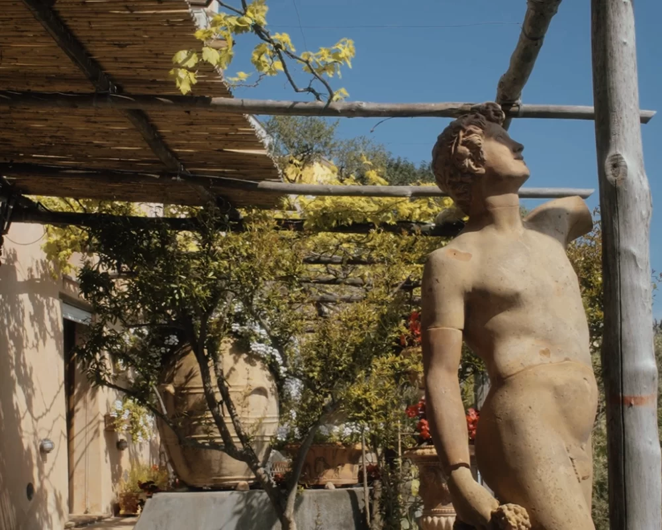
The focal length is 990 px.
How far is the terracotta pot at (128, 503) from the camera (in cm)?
1157.0
